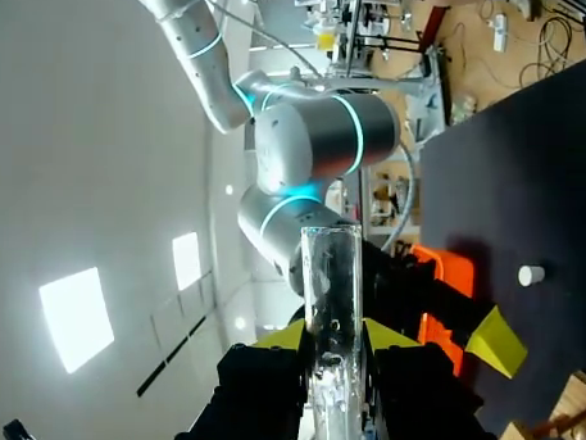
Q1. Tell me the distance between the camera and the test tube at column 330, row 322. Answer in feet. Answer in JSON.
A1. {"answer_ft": 0.4}

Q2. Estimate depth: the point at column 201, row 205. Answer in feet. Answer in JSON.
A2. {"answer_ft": 12.0}

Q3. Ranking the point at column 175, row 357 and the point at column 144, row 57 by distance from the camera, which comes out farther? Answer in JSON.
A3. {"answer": "point at column 175, row 357"}

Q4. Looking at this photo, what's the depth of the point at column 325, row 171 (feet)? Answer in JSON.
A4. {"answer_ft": 1.0}

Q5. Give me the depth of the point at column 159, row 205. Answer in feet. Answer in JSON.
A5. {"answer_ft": 8.5}

